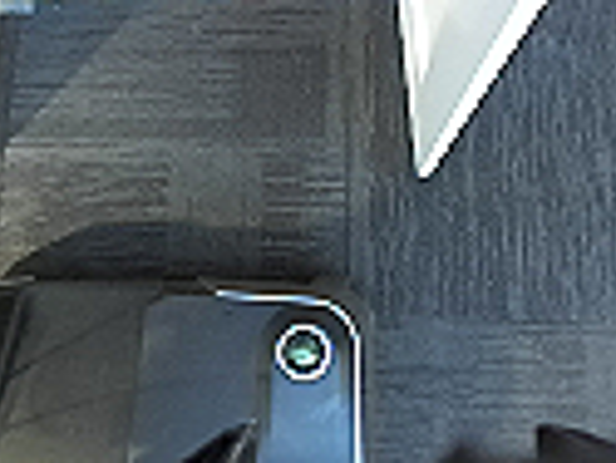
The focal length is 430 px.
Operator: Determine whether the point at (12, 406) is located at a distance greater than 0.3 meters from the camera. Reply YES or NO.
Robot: YES
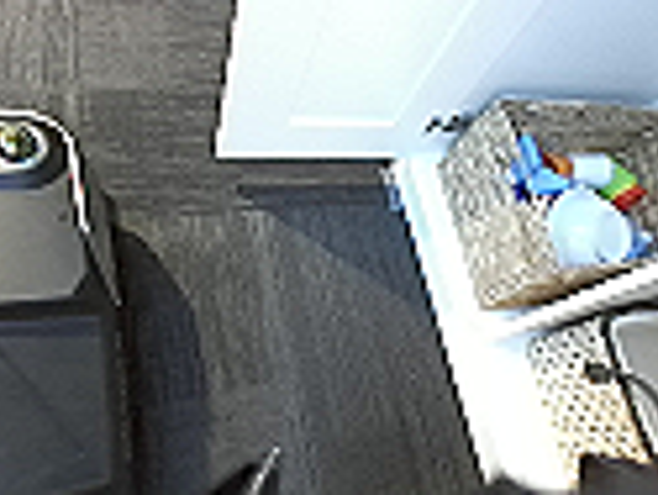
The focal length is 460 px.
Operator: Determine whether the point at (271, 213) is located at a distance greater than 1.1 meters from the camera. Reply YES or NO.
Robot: NO
